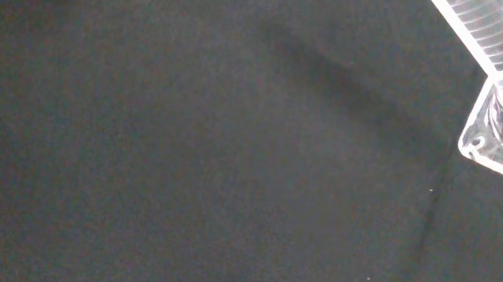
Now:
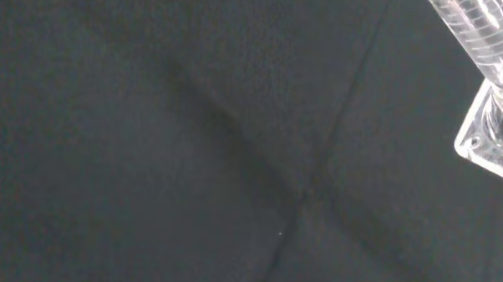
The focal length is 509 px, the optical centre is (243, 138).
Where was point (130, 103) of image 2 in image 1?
[234, 77]
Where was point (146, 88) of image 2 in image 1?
[248, 59]
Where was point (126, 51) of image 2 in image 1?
[220, 25]
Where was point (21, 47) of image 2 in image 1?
[117, 42]
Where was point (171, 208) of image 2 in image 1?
[297, 180]
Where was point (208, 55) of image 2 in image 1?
[310, 11]
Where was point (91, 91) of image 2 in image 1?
[191, 72]
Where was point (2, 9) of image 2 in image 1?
[93, 9]
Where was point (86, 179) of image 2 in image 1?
[201, 161]
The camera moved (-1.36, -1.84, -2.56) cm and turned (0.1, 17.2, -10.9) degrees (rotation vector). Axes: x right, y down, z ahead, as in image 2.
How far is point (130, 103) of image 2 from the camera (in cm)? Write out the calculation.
Match in image 1: (234, 77)
Lens distortion: small
With the camera's turn undone = (234, 77) rotated by (-0.1, -17.2, 10.9) degrees = (89, 59)
Shift in y = 59 − 103 = -44 px
Pixels from centre = 59 − 138 = -79 px
Depth = (focal length × move down − pixels from centre × move ahead) ÷ shift = (509 × (-1.84) − (-79) × (-2.56)) ÷ (-44) = (-936.56 − 202.24) ÷ (-44) = -1138.8 ÷ (-44) = 25.9 cm
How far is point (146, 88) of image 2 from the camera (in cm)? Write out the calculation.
Match in image 1: (248, 59)
Lens distortion: small
With the camera's turn undone = (248, 59) rotated by (-0.1, -17.2, 10.9) degrees = (108, 44)
Shift in y = 44 − 88 = -44 px
Pixels from centre = 44 − 138 = -94 px
Depth = (focal length × move down − pixels from centre × move ahead) ÷ shift = (509 × (-1.84) − (-94) × (-2.56)) ÷ (-44) = (-936.56 − 240.64) ÷ (-44) = -1177.2 ÷ (-44) = 26.8 cm
